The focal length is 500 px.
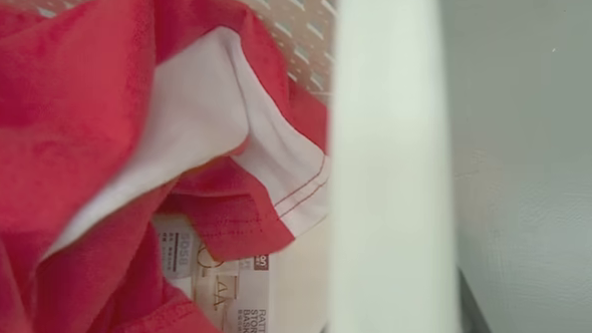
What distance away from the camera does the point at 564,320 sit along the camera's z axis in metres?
0.247

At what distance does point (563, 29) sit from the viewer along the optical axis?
0.933ft

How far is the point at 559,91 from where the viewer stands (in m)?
0.276

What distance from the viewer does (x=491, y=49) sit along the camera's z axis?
297 millimetres

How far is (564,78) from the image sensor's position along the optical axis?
0.908 feet
